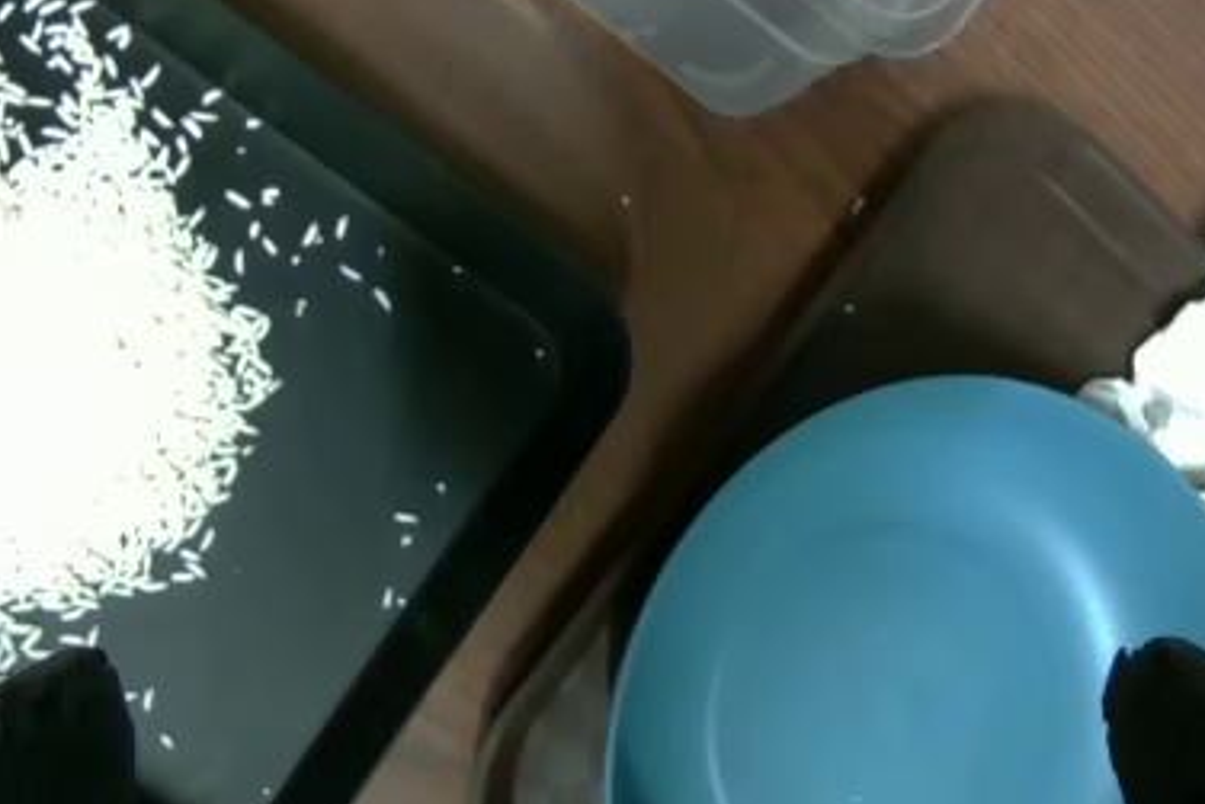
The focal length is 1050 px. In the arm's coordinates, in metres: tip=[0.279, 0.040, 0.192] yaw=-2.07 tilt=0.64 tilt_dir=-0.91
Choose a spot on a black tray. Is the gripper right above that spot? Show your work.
Black tray: pixel (453, 392)
Where the gripper would land: (402, 543)
Offset right in the image: about 0.013 m
Offset up in the image: about 0.041 m
Image right, in the arm's axes = (cos(yaw), sin(yaw)) = (cos(-2.07), sin(-2.07)) = (-0.479, -0.878)
Image up, in the arm's axes = (-sin(yaw), cos(yaw)) = (0.878, -0.479)
Move = offset right * image right + offset up * image up = 0.013 * (-0.479, -0.878) + 0.041 * (0.878, -0.479) = (0.030, -0.031) m
Target = tip + move = (0.279, 0.040) + (0.030, -0.031) = (0.309, 0.009) m
Length of the move = sqrt(0.030^2 + (-0.031)^2) = 0.043 m
Lined up (within 0.02 m)? 0.043 >= 0.02, so no
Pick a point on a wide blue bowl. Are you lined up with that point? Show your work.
Wide blue bowl: pixel (959, 539)
Where the gripper would land: (402, 543)
Offset right in the image: about 0.170 m
Offset up in the image: about -0.001 m
Image right, in the arm's axes = (cos(yaw), sin(yaw)) = (cos(-2.07), sin(-2.07)) = (-0.479, -0.878)
Image up, in the arm's axes = (-sin(yaw), cos(yaw)) = (0.878, -0.479)
Move = offset right * image right + offset up * image up = 0.170 * (-0.479, -0.878) + (-0.001) * (0.878, -0.479) = (-0.082, -0.149) m
Target = tip + move = (0.279, 0.040) + (-0.082, -0.149) = (0.197, -0.109) m
Length of the move = sqrt((-0.082)^2 + (-0.149)^2) = 0.170 m
Lined up (within 0.02 m)? 0.170 >= 0.02, so no
